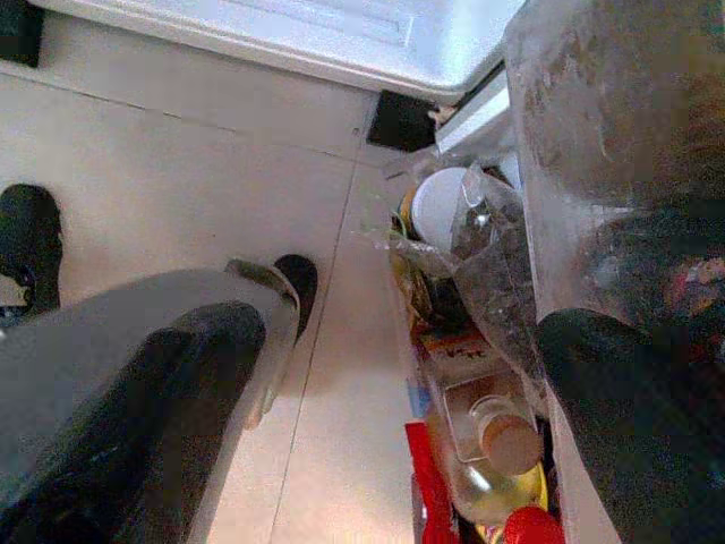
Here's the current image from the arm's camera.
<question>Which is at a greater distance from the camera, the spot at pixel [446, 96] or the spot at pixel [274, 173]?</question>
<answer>spot at pixel [274, 173]</answer>
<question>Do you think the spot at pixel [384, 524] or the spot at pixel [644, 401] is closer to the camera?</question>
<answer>spot at pixel [644, 401]</answer>
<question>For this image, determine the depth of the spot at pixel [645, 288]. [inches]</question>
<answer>4</answer>
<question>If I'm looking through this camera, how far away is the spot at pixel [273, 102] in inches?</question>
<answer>22</answer>
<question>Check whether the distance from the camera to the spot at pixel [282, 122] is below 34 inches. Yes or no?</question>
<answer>Yes</answer>
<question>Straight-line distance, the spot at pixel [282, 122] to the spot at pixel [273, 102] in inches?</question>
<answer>1</answer>
